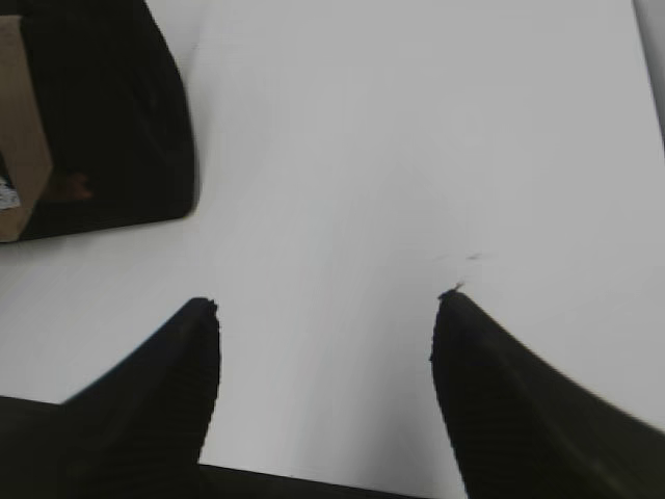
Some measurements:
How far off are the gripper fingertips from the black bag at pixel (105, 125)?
I estimate 270 millimeters.
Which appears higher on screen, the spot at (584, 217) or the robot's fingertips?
In the photo, the spot at (584, 217) appears higher than the robot's fingertips.
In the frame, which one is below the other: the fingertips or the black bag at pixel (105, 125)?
The fingertips appear below the black bag at pixel (105, 125) in the frame.
